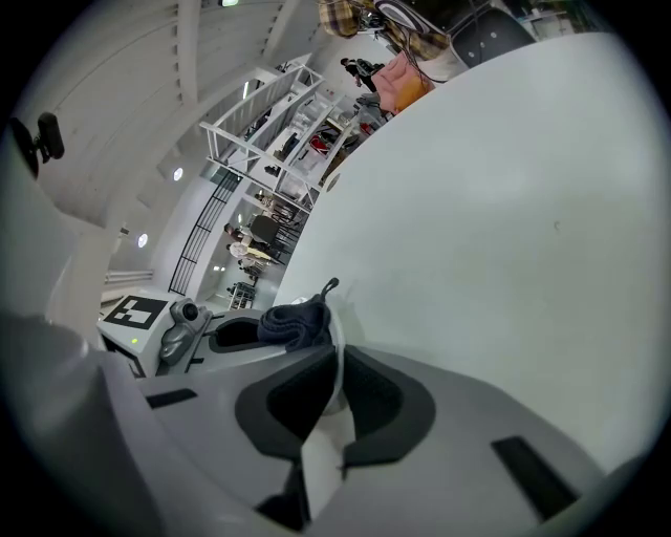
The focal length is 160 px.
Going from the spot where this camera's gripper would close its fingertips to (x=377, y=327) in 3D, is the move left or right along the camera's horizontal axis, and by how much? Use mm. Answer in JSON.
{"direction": "right", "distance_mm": 40}

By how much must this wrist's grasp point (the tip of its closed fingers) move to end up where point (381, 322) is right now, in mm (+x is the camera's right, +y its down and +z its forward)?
(43, -8, 16)

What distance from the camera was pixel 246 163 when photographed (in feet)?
5.26

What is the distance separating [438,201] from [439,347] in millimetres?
116

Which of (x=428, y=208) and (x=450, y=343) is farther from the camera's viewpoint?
(x=428, y=208)

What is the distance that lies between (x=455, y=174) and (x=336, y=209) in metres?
0.22

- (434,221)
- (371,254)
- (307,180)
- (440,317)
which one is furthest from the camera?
(307,180)

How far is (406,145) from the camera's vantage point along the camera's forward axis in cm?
18.9

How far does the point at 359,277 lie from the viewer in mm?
170

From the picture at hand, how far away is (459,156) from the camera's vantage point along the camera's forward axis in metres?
0.11

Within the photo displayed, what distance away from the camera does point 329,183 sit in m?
0.44

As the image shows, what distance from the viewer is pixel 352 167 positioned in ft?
1.08

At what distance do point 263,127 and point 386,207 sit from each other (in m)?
2.08

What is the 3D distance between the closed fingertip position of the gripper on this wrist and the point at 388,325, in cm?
4.8

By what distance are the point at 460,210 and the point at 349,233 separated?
0.15m

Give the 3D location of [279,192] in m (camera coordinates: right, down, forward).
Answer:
(-0.818, -1.055, 2.044)

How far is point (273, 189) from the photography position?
1.94 meters

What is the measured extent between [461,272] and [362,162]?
31.1 cm

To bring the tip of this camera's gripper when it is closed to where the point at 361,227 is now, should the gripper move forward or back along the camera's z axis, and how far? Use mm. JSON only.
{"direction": "forward", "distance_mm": 99}

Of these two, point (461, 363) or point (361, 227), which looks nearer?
point (461, 363)

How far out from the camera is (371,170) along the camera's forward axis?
24.7 centimetres

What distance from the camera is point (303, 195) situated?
207.7 cm

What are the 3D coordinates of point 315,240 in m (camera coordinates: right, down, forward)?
(-0.047, -0.056, 0.332)

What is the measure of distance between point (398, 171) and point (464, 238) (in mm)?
141

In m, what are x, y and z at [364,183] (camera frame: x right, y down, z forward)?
(0.046, -0.143, 0.249)

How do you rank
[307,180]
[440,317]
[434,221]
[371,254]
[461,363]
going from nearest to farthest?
[461,363] < [440,317] < [434,221] < [371,254] < [307,180]

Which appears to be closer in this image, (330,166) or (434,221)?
(434,221)
